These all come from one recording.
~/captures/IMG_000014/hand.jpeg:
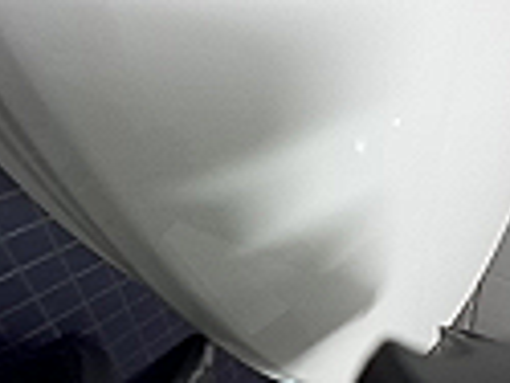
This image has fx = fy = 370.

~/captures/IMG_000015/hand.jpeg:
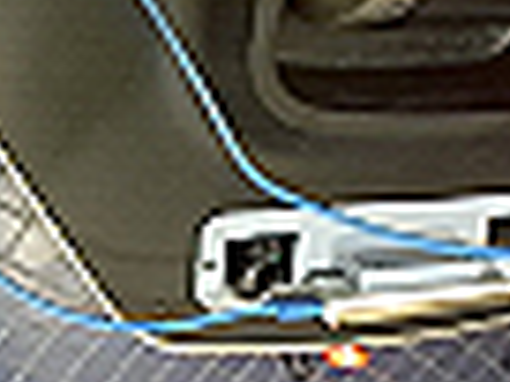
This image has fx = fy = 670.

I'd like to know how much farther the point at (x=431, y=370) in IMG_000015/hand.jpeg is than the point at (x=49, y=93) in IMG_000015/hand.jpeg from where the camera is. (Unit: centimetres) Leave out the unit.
73.9
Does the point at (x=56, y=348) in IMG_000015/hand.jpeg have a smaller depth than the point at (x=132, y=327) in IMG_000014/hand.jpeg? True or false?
false
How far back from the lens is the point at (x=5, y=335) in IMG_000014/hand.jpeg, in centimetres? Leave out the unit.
50.2
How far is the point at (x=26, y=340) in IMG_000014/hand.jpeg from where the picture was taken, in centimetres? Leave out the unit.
52.2
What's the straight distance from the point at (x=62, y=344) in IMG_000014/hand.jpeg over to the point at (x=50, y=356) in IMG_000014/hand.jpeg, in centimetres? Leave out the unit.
2.1
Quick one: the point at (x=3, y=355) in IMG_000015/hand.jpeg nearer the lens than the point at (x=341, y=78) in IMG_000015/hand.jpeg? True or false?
false
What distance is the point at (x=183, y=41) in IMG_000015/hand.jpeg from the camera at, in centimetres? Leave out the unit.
31.0
